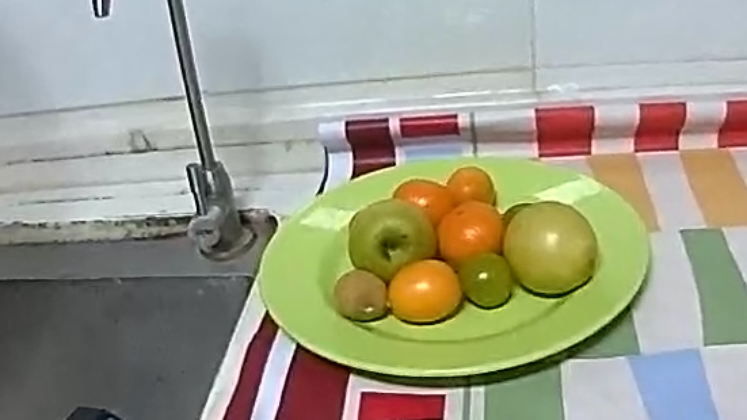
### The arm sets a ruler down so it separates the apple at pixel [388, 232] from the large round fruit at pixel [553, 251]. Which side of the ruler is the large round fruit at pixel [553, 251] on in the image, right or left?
Right

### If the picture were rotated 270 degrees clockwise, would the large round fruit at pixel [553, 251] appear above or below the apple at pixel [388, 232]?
Above

